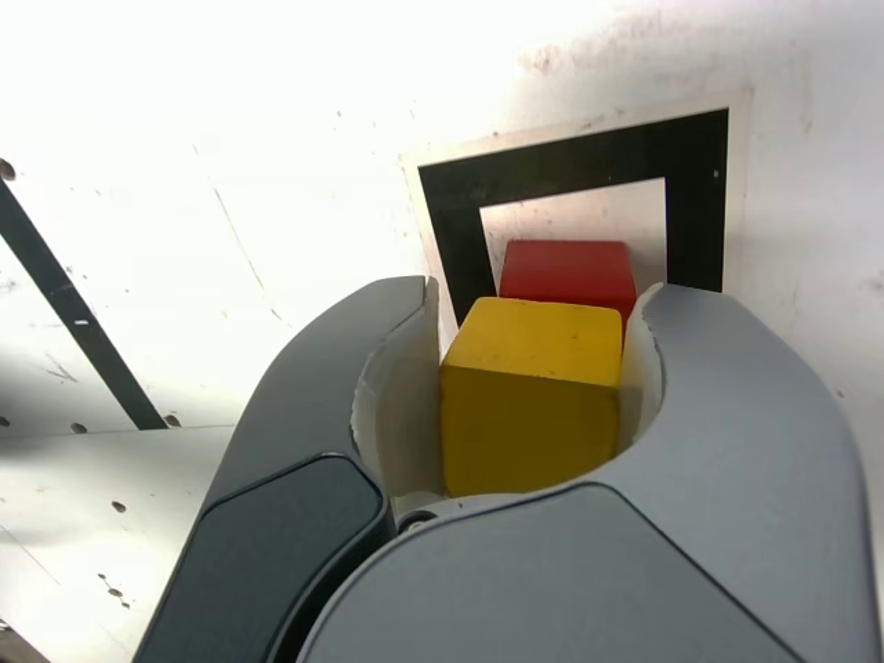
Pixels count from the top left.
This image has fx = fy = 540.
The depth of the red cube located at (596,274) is 0.163 m.
